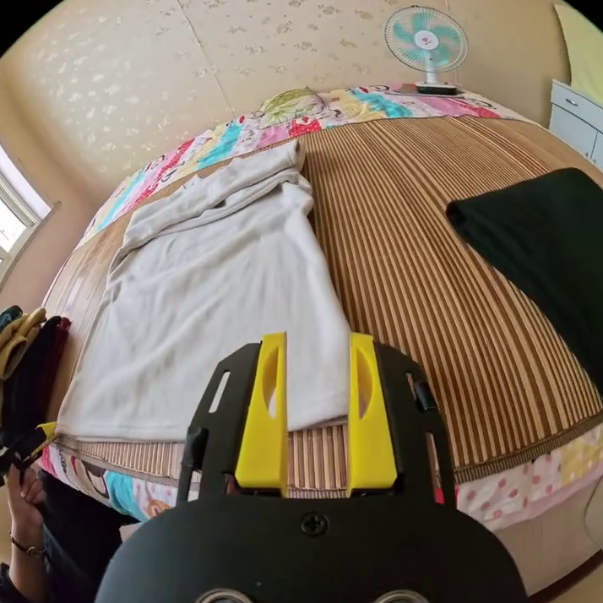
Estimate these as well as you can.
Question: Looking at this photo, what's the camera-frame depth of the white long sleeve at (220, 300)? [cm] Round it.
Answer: 32 cm

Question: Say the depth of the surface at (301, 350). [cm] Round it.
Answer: 24 cm

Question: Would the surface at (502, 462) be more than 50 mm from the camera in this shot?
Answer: yes

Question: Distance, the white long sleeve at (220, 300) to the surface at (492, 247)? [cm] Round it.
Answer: 36 cm

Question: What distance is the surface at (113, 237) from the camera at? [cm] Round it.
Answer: 75 cm

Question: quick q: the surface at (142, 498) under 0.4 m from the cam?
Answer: yes

